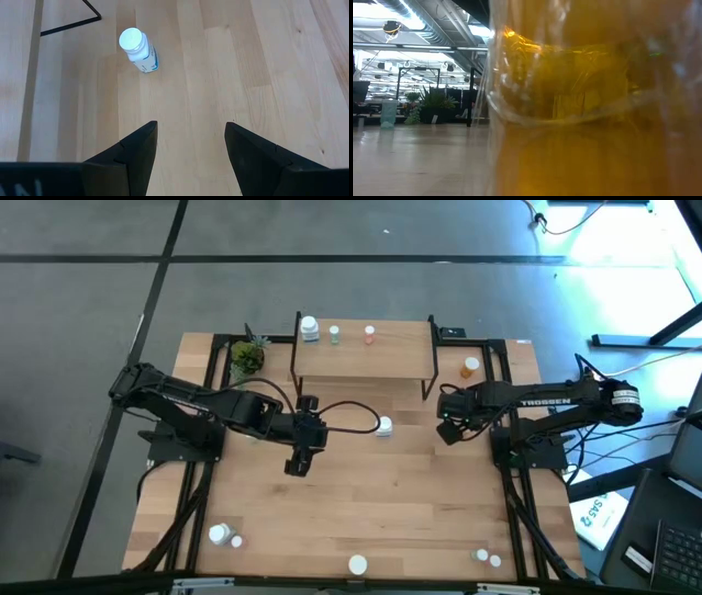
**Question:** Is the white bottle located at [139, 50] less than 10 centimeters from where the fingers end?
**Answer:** No.

